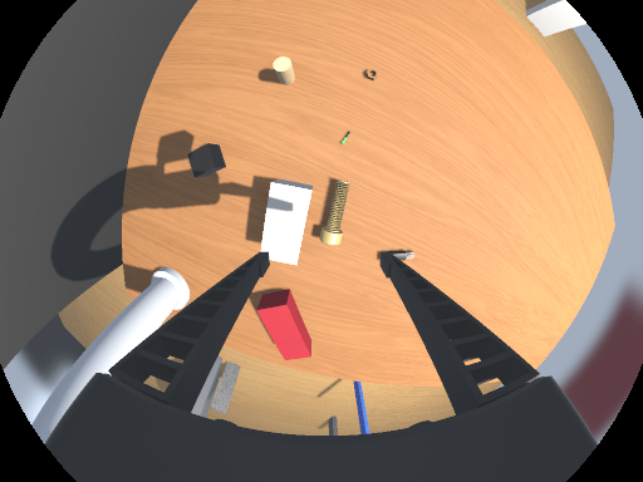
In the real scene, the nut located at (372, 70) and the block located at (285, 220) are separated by 24.8 cm, point to point.
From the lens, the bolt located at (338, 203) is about 28.6 cm away.
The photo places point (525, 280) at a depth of 37.5 cm.
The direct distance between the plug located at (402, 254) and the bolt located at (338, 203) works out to 13.4 cm.
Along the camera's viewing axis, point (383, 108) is 25.9 cm out.
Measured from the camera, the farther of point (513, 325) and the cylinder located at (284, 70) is point (513, 325).
